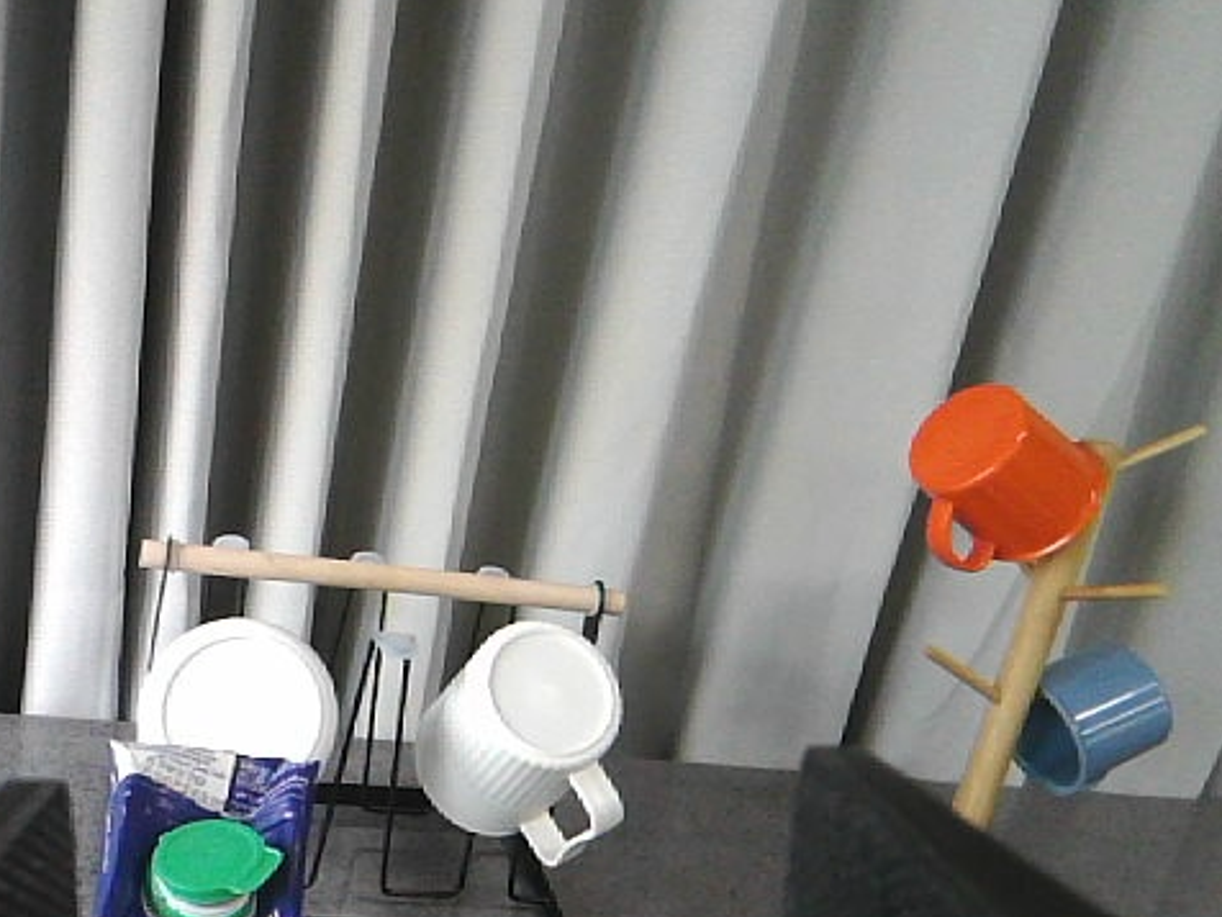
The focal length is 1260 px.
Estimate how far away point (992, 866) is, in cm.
8.7
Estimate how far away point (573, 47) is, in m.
0.74
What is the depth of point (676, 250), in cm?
75.3
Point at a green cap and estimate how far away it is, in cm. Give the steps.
Location: (211, 869)
Edges: (146, 866), (268, 882)
Apparent size = √((268 - 146)² + (882 - 866)²) = 123 px
True size ≈ 3.4 cm
Depth = focal length · true size / apparent size = 1260 · 3.4 / 123 = 34.8 cm
